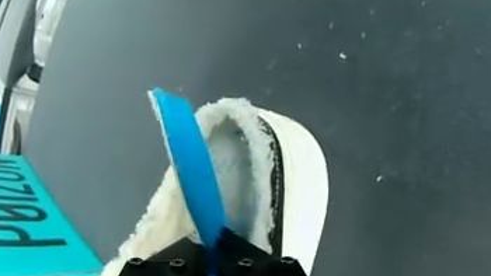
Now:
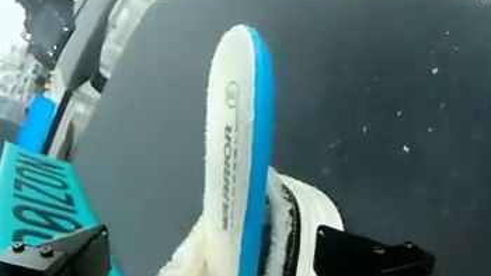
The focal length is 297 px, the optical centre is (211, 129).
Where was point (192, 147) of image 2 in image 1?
[136, 103]
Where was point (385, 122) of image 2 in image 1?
[318, 36]
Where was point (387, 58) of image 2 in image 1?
out of view
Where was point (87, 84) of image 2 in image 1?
[25, 78]
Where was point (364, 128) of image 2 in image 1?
[299, 44]
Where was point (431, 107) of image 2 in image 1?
[361, 15]
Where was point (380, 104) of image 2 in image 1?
[311, 21]
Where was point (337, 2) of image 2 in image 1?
out of view
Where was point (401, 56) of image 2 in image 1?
out of view
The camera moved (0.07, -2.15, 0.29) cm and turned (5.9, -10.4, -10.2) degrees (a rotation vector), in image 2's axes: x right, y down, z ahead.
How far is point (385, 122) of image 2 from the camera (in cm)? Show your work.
Match in image 1: (318, 36)
Lens distortion: too large to triangulate
Estimated depth ~ 15.6 cm
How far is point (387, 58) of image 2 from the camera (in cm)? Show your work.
Match in image 1: out of view, so can't triangulate
Estimated depth ~ 16.6 cm
